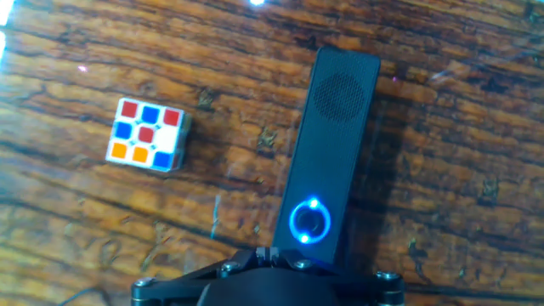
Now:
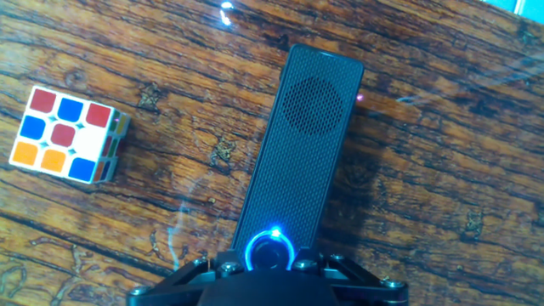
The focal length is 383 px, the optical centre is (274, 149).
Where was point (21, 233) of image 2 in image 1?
[114, 213]
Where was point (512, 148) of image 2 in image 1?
[523, 119]
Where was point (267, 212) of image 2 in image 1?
[305, 188]
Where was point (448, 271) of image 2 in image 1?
[468, 232]
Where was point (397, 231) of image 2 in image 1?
[420, 199]
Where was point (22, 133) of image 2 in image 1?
[115, 135]
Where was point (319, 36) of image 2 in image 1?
[342, 35]
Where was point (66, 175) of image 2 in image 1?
[150, 165]
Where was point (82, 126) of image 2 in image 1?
[160, 126]
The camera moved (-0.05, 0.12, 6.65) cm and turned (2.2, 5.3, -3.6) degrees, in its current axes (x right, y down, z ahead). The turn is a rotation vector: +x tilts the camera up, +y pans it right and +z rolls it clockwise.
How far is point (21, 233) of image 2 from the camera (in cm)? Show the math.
Match in image 1: (114, 213)
Lens distortion: small
With the camera's turn undone = (114, 213) rotated by (-2.2, -5.3, 3.6) degrees = (65, 220)
Parallax in x = 65 - 21 = 44 px
Pixels from centre = 65 - 274 = -209 px
Depth = (focal length × move right - pixels from centre × move ahead) / parallax = (383 × (-0.05) - (-209) × 6.65) / 44 = (-19.15 - (-1389.85)) / 44 = 1370.7 / 44 = 31.2 cm
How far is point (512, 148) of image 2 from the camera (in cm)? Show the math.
Match in image 1: (523, 119)
Lens distortion: small
With the camera's turn undone = (523, 119) rotated by (-2.2, -5.3, 3.6) degrees = (476, 149)
Parallax in x = 476 - 512 = -36 px
Pixels from centre = 476 - 274 = 202 px
Depth = (focal length × move right - pixels from centre × move ahead) / parallax = (383 × (-0.05) - 202 × 6.65) / (-36) = (-19.15 - 1343.3) / (-36) = -1362.45 / (-36) = 37.8 cm
